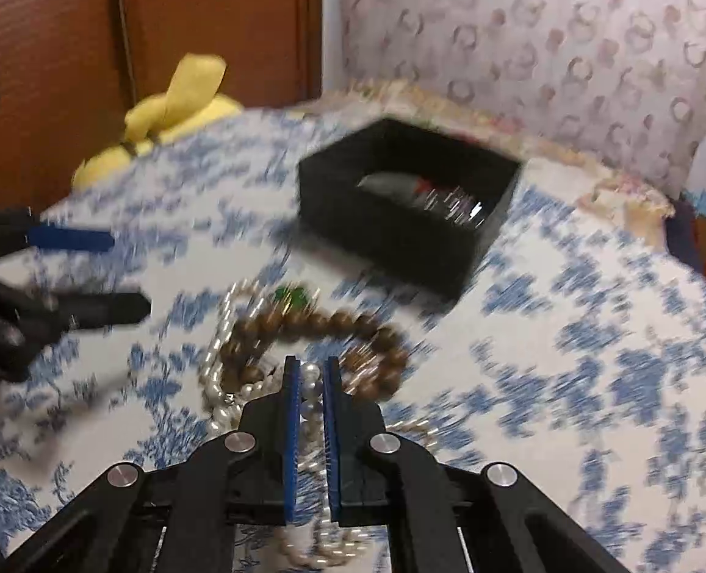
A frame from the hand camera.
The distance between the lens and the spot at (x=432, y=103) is 1.298m.
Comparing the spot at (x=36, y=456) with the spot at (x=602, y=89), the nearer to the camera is the spot at (x=36, y=456).
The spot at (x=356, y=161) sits 0.296m from the camera.
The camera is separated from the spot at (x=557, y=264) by 0.264m.
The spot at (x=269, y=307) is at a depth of 0.219m.
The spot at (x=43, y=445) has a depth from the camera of 0.137m.
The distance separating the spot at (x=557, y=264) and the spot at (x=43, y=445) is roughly 0.364m.
